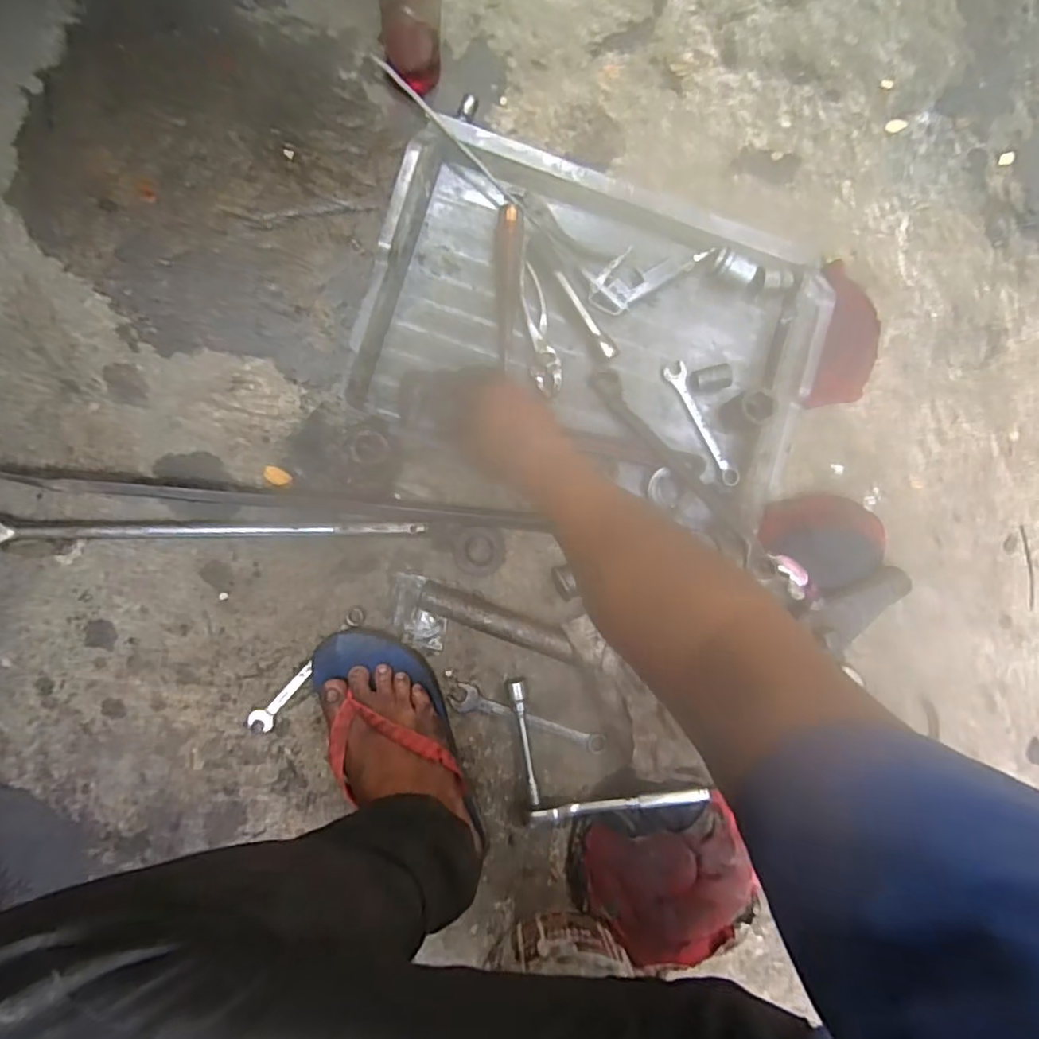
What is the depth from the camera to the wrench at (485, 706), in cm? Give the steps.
Edges: (446, 692), (602, 738)
True size across the view ≈ 17.1 cm
Apparent size = √((602 − 446)² + (738 − 692)²) = 163 px
Focal length ≈ 610 px
Distance from the camera = focal length × true size ÷ apparent size = 610 × 17.1 ÷ 163 = 64.0 cm
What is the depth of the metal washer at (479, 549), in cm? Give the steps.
Edges: (453, 553), (505, 553)
True size across the view ≈ 5.6 cm
Apparent size = 505 − 453 = 52 px
Distance from the camera = focal length × true size ÷ apparent size = 610 × 5.6 ÷ 52 = 65.7 cm
